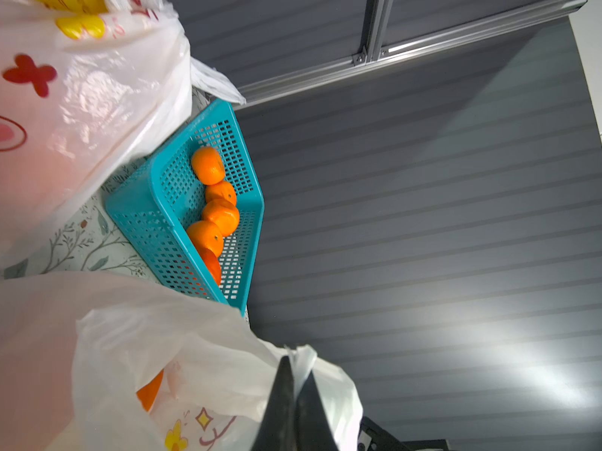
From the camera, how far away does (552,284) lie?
0.63 m

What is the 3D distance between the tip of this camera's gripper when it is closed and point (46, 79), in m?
0.23

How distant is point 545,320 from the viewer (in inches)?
24.81

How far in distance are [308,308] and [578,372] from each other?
2.127ft

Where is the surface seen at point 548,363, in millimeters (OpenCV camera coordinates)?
(592, 311, 627)

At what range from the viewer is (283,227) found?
72.2cm

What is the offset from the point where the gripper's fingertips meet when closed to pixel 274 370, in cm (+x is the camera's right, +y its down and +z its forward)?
(-1.2, 2.6, 4.6)

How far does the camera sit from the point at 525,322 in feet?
2.08

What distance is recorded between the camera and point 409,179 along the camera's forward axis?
68.1 centimetres

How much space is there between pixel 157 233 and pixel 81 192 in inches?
4.28

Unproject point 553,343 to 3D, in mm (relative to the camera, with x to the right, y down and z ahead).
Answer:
(602, 264, 627)

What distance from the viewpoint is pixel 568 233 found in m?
0.63

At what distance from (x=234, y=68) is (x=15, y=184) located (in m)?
0.58

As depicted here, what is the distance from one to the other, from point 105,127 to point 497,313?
82.9 cm

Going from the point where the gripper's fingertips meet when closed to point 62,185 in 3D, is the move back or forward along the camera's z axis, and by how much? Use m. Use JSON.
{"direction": "forward", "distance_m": 0.093}

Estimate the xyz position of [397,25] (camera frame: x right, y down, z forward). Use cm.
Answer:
(22.9, -44.5, 61.0)

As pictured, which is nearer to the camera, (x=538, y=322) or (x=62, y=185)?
(x=62, y=185)

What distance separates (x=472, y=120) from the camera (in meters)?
0.67

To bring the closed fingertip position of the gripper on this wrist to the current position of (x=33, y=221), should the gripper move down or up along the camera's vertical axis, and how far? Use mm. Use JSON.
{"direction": "up", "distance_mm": 53}

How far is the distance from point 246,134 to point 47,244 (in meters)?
0.58

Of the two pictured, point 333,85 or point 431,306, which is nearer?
point 431,306

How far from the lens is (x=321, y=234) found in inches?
27.82

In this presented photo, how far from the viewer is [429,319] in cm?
66.4

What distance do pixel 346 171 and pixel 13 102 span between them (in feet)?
2.07
